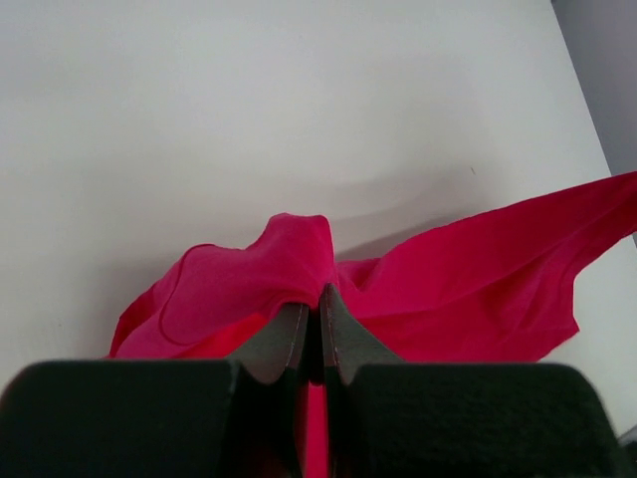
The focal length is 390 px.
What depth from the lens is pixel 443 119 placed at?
0.527 metres

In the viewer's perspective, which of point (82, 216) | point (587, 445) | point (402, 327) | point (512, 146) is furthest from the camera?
point (512, 146)

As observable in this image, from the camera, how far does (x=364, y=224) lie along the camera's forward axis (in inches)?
17.88

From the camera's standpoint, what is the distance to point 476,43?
1.902ft

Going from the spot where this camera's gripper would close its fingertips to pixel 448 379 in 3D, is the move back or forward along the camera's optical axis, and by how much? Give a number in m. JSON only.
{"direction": "back", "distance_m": 0.117}

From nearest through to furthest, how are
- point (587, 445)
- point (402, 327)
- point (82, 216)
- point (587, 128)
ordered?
point (587, 445)
point (82, 216)
point (402, 327)
point (587, 128)

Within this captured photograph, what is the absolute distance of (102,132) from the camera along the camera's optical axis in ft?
1.210

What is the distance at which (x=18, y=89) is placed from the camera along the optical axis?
0.351 m

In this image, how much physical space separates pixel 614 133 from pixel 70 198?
83.7 cm

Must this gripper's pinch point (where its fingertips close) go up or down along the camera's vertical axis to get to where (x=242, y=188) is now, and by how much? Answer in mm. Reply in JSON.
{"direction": "up", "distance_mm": 76}

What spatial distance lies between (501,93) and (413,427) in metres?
0.655

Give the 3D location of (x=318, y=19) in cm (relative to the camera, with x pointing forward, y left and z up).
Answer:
(48.4, 0.2, 28.2)

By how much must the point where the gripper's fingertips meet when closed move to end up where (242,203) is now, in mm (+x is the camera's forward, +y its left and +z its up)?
(256, 79, 60)

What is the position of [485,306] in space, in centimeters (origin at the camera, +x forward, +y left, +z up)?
(43.5, -18.5, -6.8)

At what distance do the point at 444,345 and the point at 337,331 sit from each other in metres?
0.361

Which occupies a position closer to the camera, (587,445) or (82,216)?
(587,445)

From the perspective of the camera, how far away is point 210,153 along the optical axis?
40.3cm

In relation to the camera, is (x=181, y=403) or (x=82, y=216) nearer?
(x=181, y=403)

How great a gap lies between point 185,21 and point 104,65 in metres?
0.102

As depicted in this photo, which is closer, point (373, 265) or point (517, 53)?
point (373, 265)

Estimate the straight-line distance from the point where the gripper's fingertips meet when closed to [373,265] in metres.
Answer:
0.270

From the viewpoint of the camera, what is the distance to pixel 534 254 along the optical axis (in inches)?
15.54

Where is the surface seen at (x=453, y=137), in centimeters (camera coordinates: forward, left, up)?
(52.7, -18.0, 14.5)

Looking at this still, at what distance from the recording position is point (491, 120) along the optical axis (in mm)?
560

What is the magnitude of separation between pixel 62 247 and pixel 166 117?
0.159m

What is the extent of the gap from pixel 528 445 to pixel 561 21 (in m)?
0.928

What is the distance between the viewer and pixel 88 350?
1.103 feet
